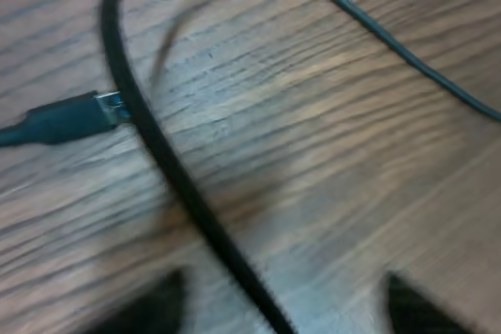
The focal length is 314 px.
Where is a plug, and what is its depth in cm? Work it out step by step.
Location: (73, 117)
Edge pixels: (48, 104), (58, 142)
Span in the image = √((58 - 48)² + (142 - 104)²) = 39 px
Actual span ≈ 1.5 cm
Distance = focal length × actual span / span in the image = 314 × 1.5 / 39 = 12.1 cm
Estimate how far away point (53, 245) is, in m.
0.12
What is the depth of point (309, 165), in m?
0.15
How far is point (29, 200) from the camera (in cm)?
11.9
